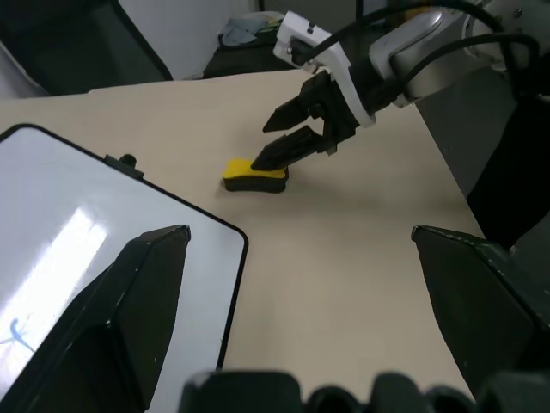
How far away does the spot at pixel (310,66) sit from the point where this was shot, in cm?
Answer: 26.6 centimeters
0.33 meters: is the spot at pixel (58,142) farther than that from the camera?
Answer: no
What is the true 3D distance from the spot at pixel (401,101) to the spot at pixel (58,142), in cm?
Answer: 26.7 centimeters
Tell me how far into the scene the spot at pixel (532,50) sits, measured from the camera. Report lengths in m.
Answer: 0.220 meters
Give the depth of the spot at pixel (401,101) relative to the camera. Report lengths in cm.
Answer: 28.0 centimeters
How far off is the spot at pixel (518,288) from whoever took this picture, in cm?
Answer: 6.3 centimeters
